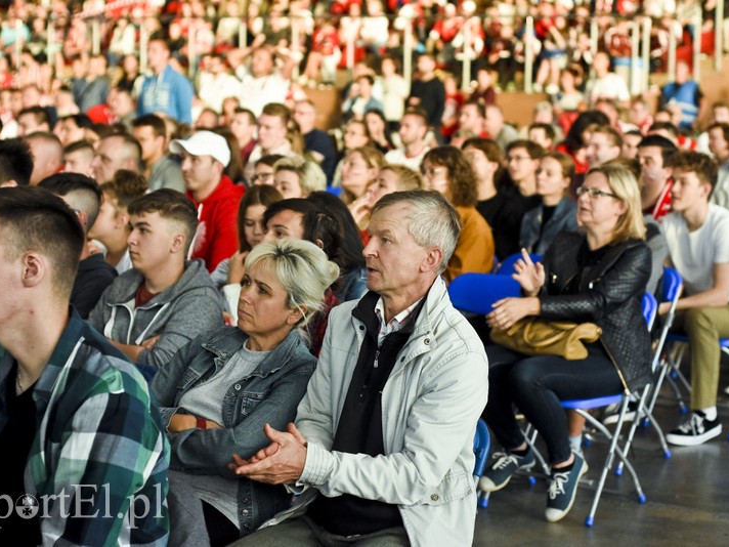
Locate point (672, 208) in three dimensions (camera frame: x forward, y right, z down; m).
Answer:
(6.14, 1.63, -0.34)

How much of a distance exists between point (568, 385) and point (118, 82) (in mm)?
11371

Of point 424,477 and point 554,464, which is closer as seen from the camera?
point 424,477

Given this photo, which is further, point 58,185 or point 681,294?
point 681,294

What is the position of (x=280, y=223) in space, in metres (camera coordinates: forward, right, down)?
(4.27, -0.31, -0.18)

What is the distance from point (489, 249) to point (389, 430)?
121 inches

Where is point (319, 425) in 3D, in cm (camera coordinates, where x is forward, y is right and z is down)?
(310, -12, 40)

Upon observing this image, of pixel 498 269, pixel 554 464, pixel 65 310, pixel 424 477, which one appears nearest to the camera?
pixel 65 310

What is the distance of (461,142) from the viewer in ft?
31.0

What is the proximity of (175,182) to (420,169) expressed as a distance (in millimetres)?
1568

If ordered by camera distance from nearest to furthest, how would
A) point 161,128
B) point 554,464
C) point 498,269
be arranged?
point 554,464
point 498,269
point 161,128

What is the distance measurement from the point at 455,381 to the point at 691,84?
11.2 meters

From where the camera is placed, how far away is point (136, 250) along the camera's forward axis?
4.31 meters

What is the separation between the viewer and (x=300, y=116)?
10762 millimetres

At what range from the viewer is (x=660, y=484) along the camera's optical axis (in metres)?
5.05

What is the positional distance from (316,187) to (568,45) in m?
9.04

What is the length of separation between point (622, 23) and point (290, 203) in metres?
10.5

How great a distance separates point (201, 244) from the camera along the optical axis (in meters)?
6.21

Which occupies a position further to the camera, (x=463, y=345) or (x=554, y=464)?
(x=554, y=464)

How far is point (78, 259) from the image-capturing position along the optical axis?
2364mm

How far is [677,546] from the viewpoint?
4.31 metres

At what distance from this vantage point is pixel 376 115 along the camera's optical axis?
11328 millimetres

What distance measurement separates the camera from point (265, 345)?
336 cm
